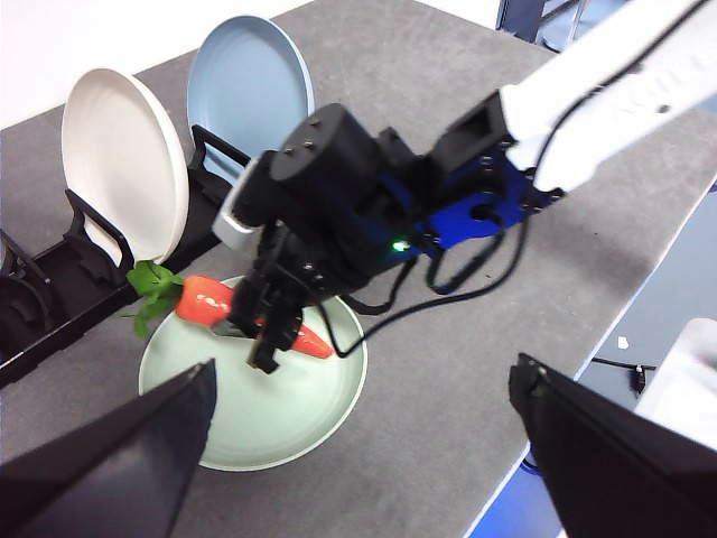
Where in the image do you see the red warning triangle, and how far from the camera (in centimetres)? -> no red warning triangle visible
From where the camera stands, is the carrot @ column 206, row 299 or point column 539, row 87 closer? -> point column 539, row 87
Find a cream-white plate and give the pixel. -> column 121, row 157
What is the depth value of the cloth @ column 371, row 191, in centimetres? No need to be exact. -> not in this picture
